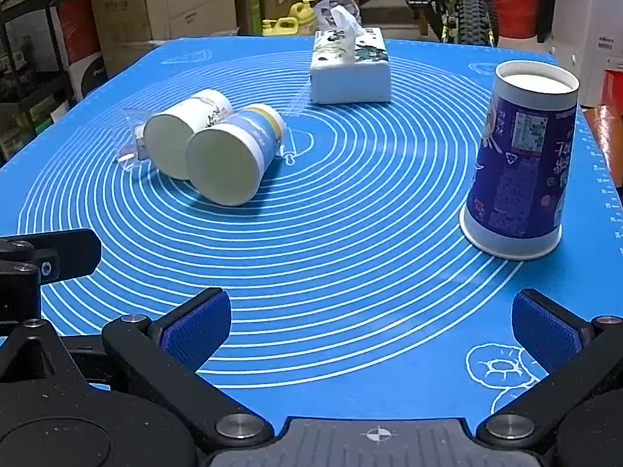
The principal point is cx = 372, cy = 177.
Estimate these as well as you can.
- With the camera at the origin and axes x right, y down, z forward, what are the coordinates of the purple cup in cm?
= (8.9, -1.5, 28.0)
